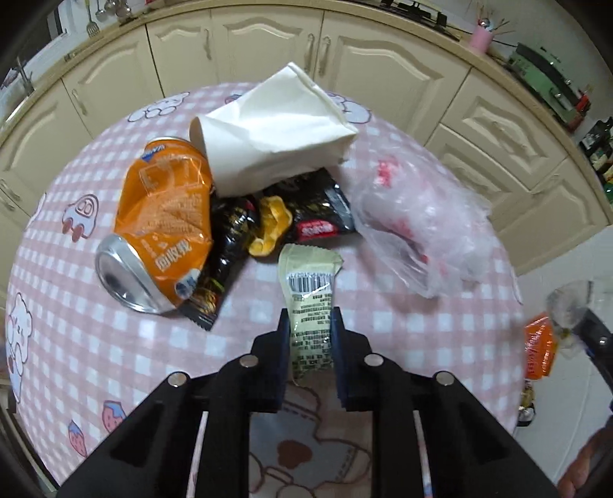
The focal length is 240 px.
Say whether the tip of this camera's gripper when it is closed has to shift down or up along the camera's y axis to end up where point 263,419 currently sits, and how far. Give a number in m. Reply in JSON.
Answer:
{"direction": "down", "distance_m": 0.056}

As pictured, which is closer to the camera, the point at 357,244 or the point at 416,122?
the point at 357,244

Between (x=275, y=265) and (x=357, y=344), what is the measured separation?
72 mm

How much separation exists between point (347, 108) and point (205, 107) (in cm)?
14.8

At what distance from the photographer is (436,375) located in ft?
0.214

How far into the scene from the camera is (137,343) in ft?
0.371

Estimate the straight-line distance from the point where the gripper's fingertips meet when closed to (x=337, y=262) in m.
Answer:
0.036

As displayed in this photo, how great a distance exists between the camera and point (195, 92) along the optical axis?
205mm

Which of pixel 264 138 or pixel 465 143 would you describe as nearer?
pixel 264 138

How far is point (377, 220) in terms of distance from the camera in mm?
128

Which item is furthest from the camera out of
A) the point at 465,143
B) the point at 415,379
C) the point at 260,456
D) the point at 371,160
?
the point at 465,143

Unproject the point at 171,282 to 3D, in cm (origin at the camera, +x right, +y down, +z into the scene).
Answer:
(-6.4, 1.2, 9.6)

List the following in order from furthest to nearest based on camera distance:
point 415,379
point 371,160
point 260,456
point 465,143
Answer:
point 465,143 > point 371,160 > point 260,456 > point 415,379

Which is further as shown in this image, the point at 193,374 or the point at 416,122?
the point at 416,122

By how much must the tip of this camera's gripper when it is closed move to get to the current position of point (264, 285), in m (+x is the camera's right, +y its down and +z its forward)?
(-0.025, -0.018, 0.006)

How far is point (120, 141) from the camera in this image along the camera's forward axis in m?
0.172

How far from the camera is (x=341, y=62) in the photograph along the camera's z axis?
49.9 cm

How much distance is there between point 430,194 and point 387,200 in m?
0.027

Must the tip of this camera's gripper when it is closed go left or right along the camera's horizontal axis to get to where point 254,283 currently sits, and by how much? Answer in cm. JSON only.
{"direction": "left", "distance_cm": 3.1}

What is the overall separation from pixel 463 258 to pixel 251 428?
15.9 centimetres

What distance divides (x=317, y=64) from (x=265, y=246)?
0.695 metres

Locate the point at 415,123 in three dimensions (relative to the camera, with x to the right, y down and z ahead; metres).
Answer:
(0.325, -0.405, 0.580)

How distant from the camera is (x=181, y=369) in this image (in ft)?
0.369

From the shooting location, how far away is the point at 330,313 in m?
0.121

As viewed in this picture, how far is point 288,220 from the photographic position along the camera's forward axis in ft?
0.432

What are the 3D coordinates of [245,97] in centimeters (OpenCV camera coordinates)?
(-4.0, -10.2, 12.2)

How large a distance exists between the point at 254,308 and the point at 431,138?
738 mm
